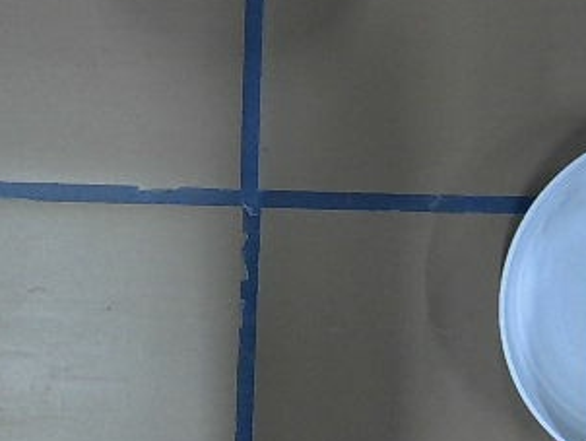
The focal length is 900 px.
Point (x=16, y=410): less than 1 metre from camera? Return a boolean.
true

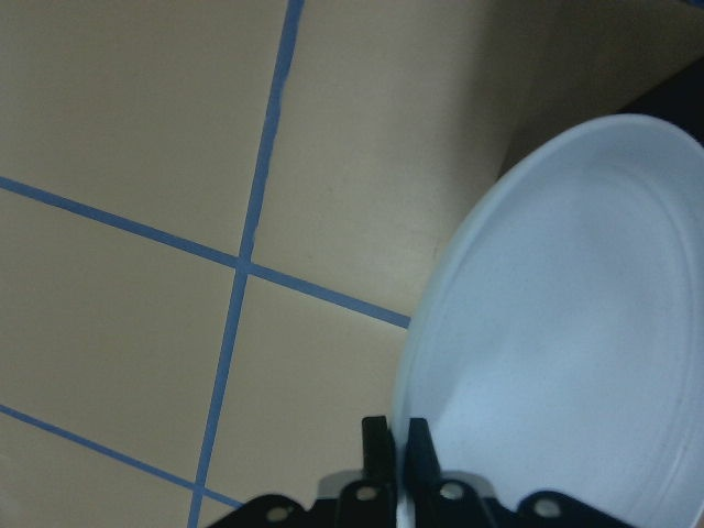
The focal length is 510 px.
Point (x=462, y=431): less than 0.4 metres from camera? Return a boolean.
true

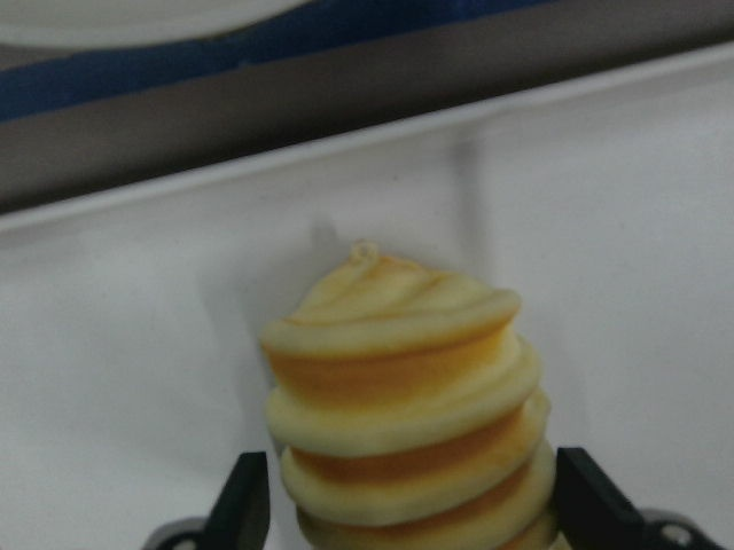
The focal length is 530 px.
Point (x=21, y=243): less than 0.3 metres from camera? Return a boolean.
true

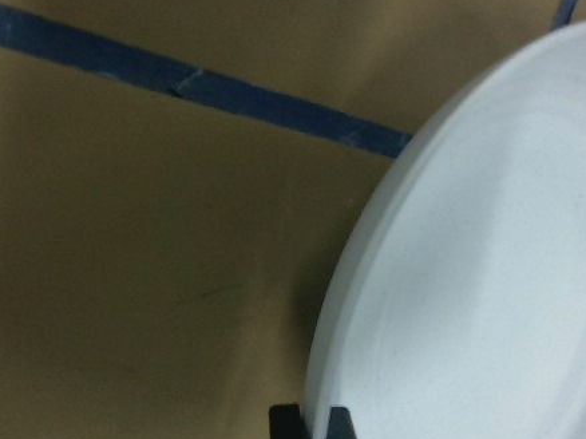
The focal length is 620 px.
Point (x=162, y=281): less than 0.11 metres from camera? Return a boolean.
false

